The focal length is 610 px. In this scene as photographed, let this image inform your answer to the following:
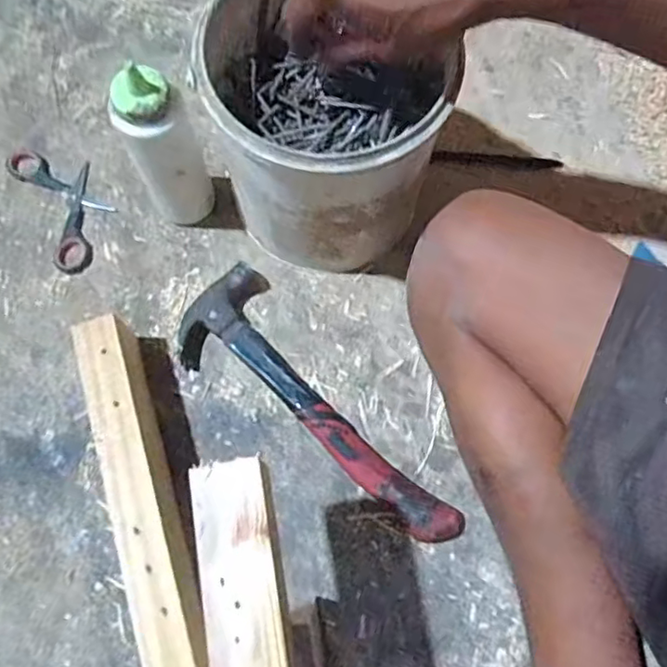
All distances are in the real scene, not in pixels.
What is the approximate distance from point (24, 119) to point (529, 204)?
488mm

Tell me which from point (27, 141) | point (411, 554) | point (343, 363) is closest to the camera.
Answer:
point (411, 554)

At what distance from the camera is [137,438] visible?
0.456 m

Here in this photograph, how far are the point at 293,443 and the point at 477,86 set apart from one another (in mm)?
401

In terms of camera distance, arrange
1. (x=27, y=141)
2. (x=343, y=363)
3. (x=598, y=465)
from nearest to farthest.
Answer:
(x=598, y=465), (x=343, y=363), (x=27, y=141)

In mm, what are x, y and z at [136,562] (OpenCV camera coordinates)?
(-138, 160, 427)

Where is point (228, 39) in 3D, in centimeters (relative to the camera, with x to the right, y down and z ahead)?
(-8.1, -22.5, 46.3)

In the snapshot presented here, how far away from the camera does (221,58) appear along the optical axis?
46.7 centimetres

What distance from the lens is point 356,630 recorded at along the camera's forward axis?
1.540 feet

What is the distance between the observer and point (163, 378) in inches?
20.73

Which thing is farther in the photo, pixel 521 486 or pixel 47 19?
pixel 47 19

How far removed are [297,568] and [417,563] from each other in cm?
9.6

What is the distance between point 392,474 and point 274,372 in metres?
0.128

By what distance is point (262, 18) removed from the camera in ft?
1.531

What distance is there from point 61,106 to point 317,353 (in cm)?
36.1

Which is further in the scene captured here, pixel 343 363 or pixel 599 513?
pixel 343 363

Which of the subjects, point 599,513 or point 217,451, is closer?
point 599,513

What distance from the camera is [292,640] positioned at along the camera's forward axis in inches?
13.39

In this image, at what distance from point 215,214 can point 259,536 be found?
1.149 ft

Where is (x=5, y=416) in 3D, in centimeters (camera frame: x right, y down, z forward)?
(-27.9, 7.1, 51.7)

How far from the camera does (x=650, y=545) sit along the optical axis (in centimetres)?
40.3

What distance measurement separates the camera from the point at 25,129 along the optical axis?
0.594 meters

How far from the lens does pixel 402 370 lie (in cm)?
53.5
